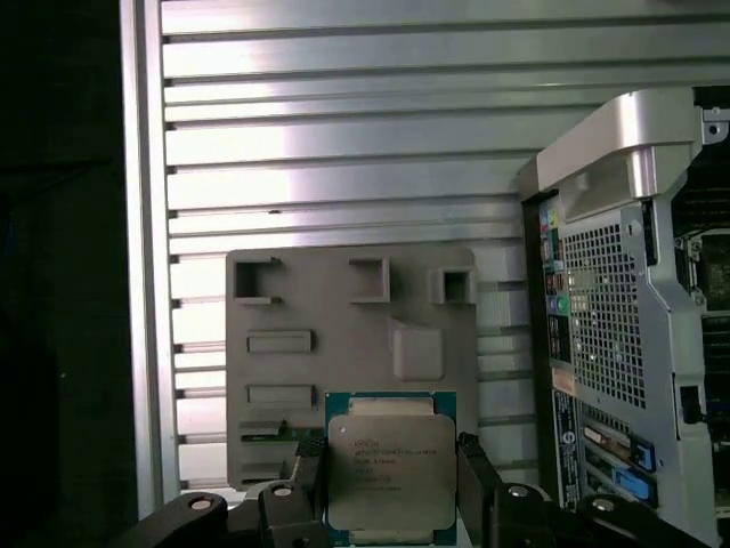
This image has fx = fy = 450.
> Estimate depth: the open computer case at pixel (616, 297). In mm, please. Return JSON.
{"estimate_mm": 283}
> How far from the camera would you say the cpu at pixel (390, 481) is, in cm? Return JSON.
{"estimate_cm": 14.9}
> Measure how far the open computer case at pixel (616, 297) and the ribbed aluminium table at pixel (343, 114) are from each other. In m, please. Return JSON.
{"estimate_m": 0.269}
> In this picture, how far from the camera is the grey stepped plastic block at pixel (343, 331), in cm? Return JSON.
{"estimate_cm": 39.5}
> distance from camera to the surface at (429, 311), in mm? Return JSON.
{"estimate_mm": 397}
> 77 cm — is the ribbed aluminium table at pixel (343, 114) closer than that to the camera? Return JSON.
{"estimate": true}
